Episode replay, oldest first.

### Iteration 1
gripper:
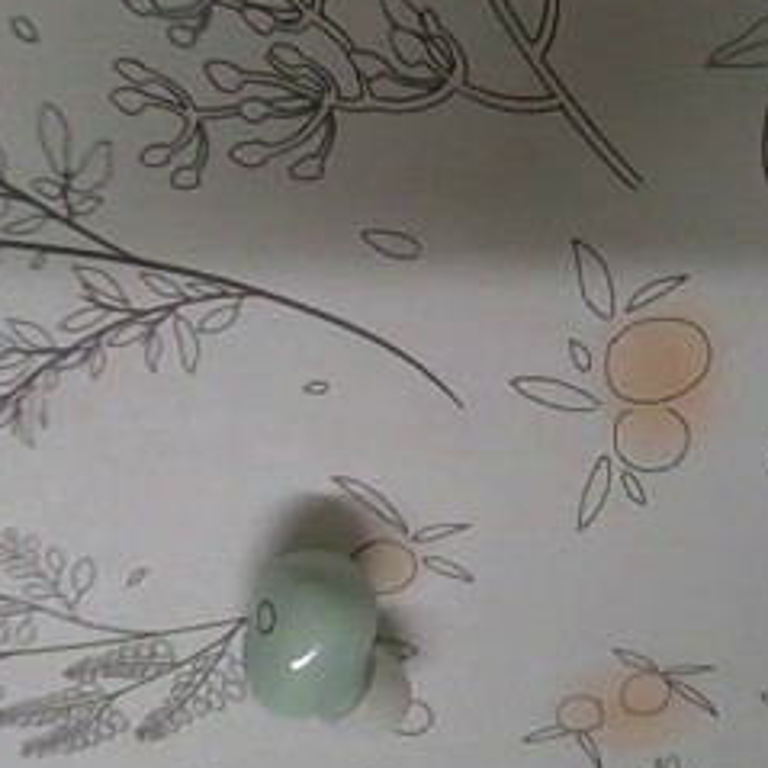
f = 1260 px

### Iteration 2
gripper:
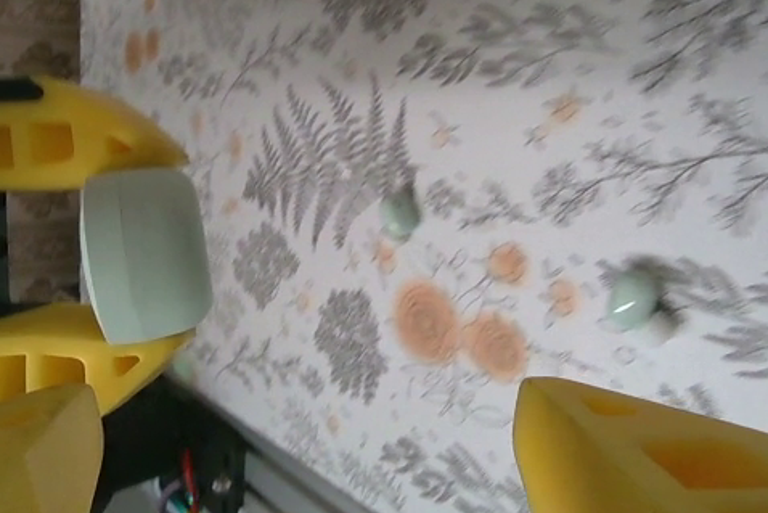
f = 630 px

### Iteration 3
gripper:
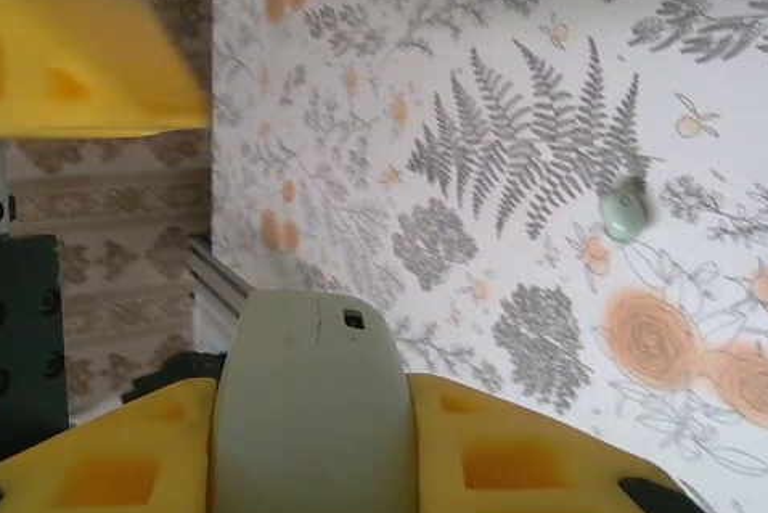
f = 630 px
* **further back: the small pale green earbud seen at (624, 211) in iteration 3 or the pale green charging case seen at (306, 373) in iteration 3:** the small pale green earbud
